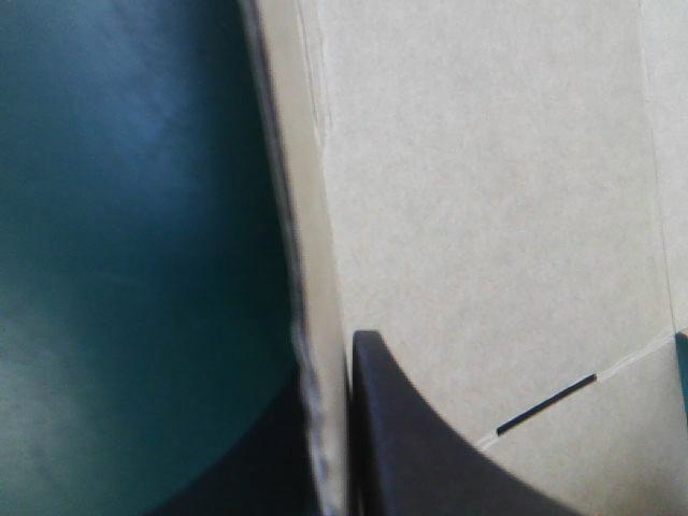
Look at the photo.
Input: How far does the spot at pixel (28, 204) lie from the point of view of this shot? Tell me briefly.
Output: The estimated depth of the spot at pixel (28, 204) from the camera is 0.182 meters.
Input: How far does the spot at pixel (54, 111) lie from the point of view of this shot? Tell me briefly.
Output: The estimated depth of the spot at pixel (54, 111) from the camera is 0.183 meters.
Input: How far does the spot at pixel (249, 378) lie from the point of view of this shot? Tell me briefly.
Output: The estimated depth of the spot at pixel (249, 378) from the camera is 0.206 meters.
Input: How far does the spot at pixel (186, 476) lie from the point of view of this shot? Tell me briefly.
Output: The estimated depth of the spot at pixel (186, 476) from the camera is 0.201 meters.
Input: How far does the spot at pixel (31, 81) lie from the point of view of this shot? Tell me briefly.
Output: The estimated depth of the spot at pixel (31, 81) from the camera is 0.180 meters.
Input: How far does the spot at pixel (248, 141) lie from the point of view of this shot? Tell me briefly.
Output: The estimated depth of the spot at pixel (248, 141) from the camera is 0.201 meters.
